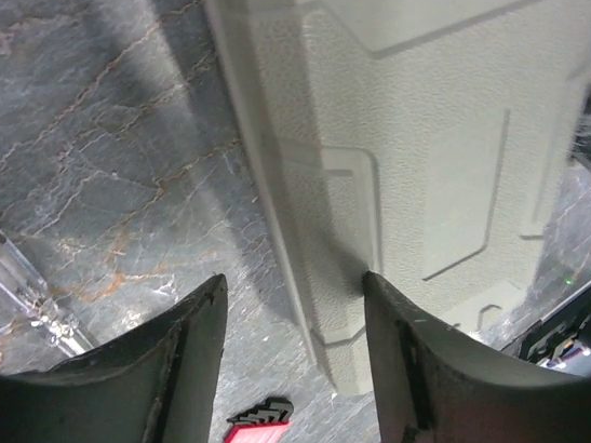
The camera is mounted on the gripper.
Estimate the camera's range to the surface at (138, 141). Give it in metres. Its depth is about 0.133 meters.
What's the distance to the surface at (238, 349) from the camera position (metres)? The depth is 0.209 meters.
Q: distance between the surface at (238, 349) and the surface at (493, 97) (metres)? That's roughly 0.157 meters.
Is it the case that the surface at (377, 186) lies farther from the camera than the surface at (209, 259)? No.
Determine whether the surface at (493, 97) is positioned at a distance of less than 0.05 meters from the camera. No.
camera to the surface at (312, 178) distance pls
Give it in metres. Estimated at 0.120 meters.
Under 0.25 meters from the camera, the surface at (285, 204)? Yes.
